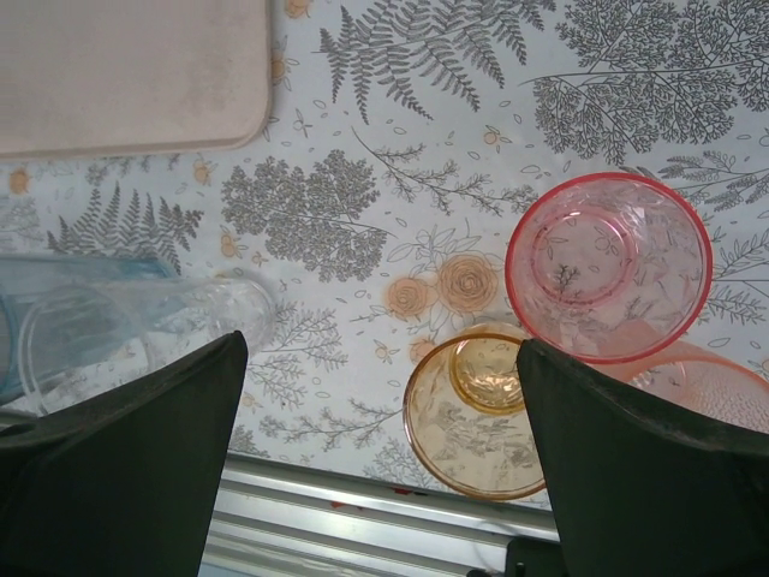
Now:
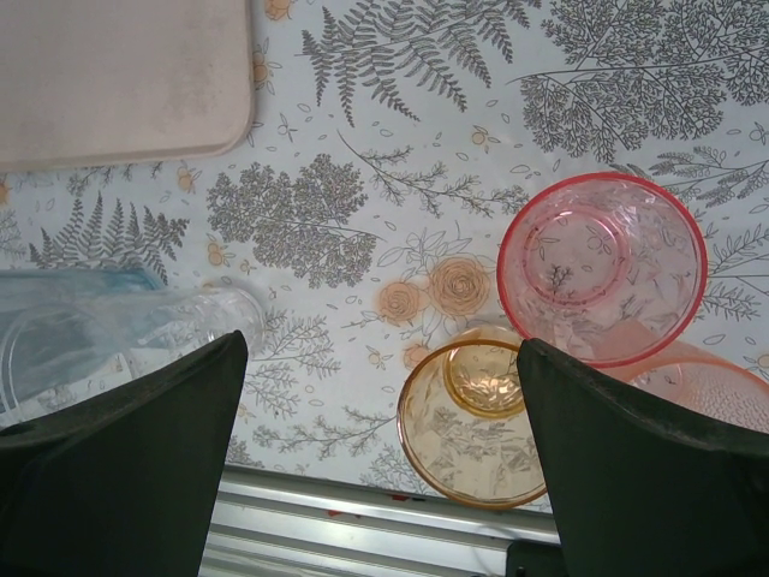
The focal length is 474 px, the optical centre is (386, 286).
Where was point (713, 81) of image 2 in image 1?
[724, 86]
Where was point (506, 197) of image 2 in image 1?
[516, 197]
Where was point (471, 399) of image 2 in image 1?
[476, 395]
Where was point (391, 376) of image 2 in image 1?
[397, 371]
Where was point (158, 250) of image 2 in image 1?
[172, 240]
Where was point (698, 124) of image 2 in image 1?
[709, 129]
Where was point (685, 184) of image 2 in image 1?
[694, 188]
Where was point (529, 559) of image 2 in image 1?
[528, 556]
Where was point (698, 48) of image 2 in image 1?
[710, 54]
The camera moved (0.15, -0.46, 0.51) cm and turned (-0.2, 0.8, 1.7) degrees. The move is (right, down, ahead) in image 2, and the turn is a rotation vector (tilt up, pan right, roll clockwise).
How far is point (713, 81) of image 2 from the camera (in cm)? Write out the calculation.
Same point in image 1: (724, 86)
Lens distortion: small
Without the rotation = (724, 86) rotated by (0.2, -0.8, -1.7) degrees = (709, 76)
Disparity in y = 76 - 81 = -5 px, too small to triangulate
Estimated depth ≈ 25.5 cm
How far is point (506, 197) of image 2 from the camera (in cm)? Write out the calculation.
Same point in image 1: (516, 197)
Lens distortion: small
Without the rotation = (516, 197) rotated by (0.2, -0.8, -1.7) degrees = (506, 192)
Disparity in y = 192 - 197 = -5 px, too small to triangulate
Estimated depth ≈ 29.1 cm
